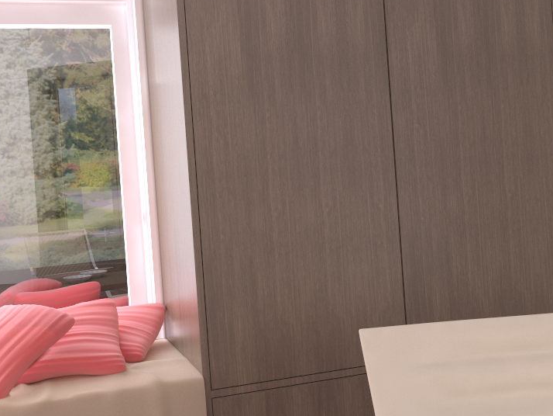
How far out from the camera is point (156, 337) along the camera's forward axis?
2455 mm

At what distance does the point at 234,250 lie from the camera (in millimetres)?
2119

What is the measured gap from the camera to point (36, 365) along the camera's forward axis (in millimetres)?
2063

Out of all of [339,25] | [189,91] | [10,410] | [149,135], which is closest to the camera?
[10,410]

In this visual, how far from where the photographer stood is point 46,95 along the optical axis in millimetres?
2607

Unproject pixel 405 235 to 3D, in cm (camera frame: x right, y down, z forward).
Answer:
(43, 9, 232)

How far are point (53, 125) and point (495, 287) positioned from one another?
5.71 feet

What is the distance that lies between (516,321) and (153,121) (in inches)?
60.0

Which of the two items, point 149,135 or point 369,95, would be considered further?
point 149,135

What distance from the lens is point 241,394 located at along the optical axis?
6.99ft

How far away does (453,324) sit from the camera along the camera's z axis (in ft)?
5.07

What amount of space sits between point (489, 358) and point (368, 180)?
2.84ft

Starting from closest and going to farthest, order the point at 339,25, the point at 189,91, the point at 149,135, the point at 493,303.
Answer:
the point at 189,91, the point at 339,25, the point at 493,303, the point at 149,135

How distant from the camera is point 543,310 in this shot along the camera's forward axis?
2510 mm

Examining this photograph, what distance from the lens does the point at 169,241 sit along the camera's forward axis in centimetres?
244

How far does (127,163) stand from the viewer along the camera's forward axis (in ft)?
8.85

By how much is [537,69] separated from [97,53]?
1653 mm

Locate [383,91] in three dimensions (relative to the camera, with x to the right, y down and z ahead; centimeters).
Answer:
(36, -38, 229)

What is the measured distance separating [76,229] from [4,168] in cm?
36

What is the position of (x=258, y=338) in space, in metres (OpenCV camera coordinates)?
(-0.06, 0.40, 2.15)

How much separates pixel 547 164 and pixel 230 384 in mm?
1371

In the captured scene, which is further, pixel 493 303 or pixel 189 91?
pixel 493 303
